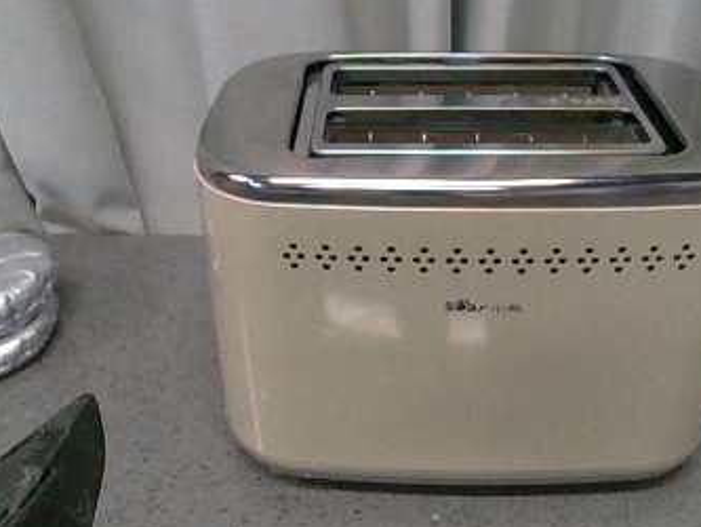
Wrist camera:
Moving straight along its axis, the tool tip reaches the level of the toaster at (485, 275) after 21.2 centimetres.
Laterally, the toaster at (485, 275) lies away from the gripper tips by 4.1 centimetres to the right.
